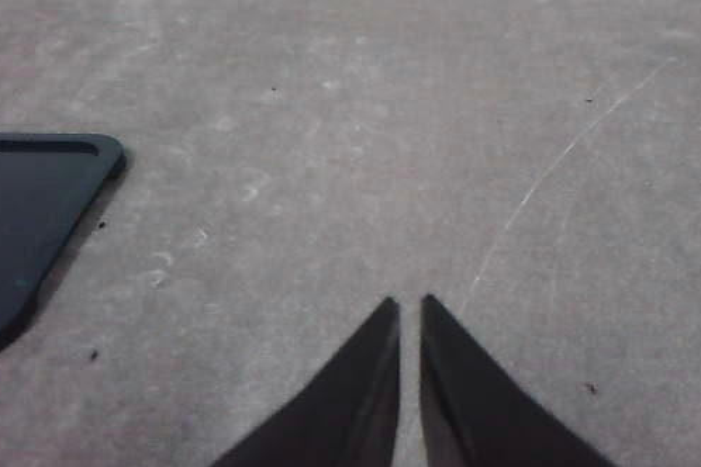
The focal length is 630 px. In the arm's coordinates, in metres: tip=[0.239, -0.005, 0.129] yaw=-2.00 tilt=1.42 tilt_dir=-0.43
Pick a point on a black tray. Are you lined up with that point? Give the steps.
Black tray: pixel (2, 238)
Spot straight below the gripper: below the image
Offset right in the image ≈ -0.193 m
Offset up in the image ≈ 0.153 m
Image right, in the arm's axes = (cos(yaw), sin(yaw)) = (cos(-2.00), sin(-2.00)) = (-0.416, -0.909)
Image up, in the arm's axes = (-sin(yaw), cos(yaw)) = (0.909, -0.416)
Move = offset right × image right + offset up × image up = -0.193 × (-0.416, -0.909) + 0.153 × (0.909, -0.416) = (0.219, 0.112) m
Target = tip + move = (0.239, -0.005) + (0.219, 0.112) = (0.458, 0.107) m
Length of the move = √(0.219² + 0.112²) = 0.246 m
Lined up (within 0.02 m)? 0.246 ≥ 0.02, so no
